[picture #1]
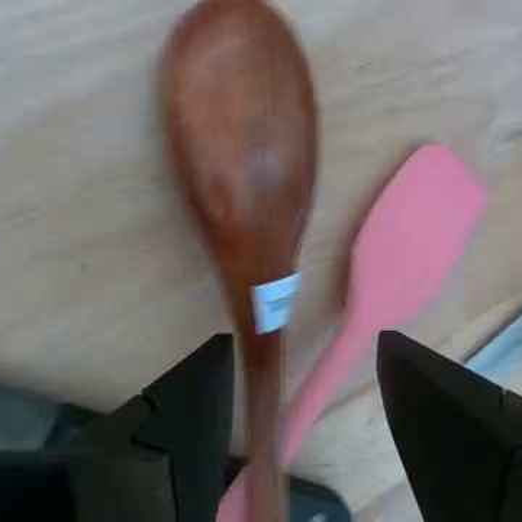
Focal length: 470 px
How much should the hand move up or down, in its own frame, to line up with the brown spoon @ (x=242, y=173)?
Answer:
3.8 centimeters up
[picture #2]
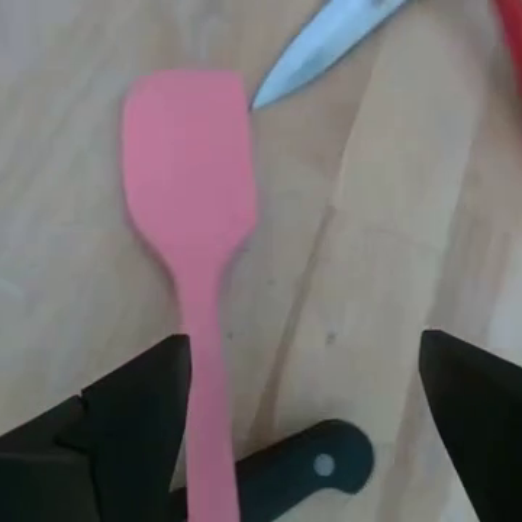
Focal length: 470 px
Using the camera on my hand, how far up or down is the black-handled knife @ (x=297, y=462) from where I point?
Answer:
3.9 centimeters down
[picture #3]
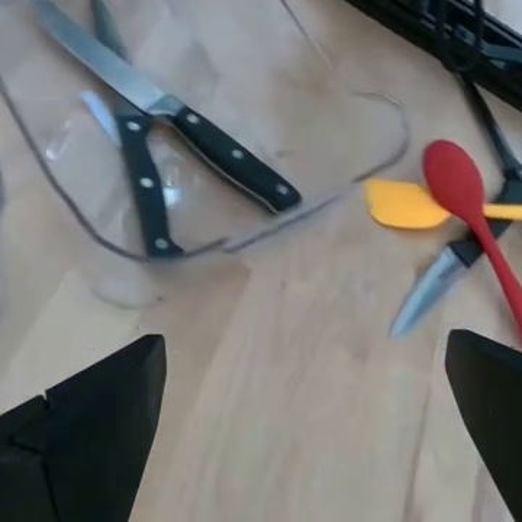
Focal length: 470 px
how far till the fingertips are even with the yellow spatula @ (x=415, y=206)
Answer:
Roughly 25.0 centimeters
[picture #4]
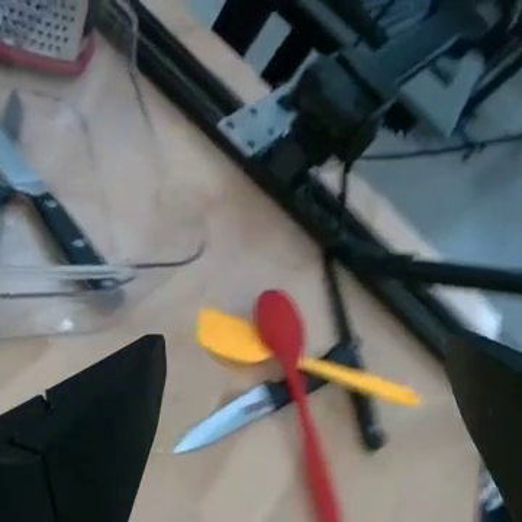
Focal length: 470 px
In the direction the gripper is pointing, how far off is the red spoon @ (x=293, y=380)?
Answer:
Roughly 22.3 centimeters
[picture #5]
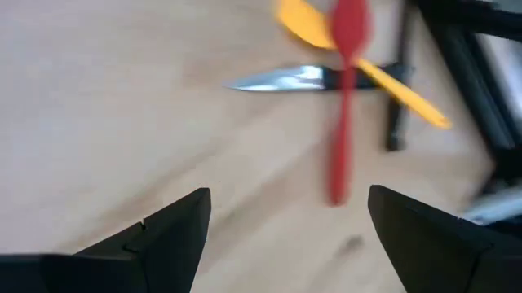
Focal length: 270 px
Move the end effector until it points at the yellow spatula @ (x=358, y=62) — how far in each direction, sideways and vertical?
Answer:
8.2 centimeters right and 4.7 centimeters up
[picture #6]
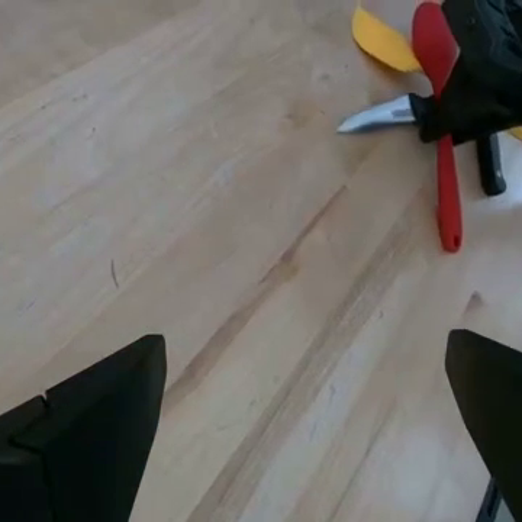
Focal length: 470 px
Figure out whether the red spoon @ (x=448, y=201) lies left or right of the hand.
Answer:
Right
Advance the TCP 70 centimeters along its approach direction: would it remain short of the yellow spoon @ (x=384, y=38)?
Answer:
No
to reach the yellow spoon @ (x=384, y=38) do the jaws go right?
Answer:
Yes
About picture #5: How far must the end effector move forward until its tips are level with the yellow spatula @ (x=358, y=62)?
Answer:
Roughly 17.2 centimeters
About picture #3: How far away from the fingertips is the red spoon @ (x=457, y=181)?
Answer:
Roughly 28.8 centimeters
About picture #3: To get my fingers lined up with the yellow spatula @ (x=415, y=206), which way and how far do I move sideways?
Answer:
10.6 centimeters right
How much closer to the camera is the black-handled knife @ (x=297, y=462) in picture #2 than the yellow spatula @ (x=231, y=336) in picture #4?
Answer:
25.0 centimeters
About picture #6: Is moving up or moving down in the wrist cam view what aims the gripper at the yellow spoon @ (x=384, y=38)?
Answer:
Up
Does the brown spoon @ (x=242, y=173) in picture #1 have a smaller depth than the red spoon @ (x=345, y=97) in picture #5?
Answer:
Yes
